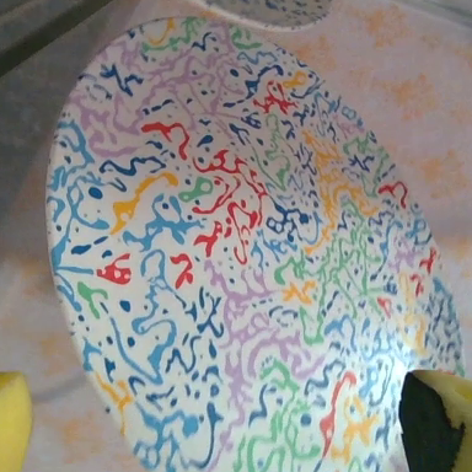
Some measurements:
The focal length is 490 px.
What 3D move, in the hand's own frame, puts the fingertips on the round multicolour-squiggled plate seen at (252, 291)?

Right: 0.013 meters, down: 0.038 meters and forward: 0.092 meters.

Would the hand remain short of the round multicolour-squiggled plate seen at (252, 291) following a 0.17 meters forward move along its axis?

Nope.

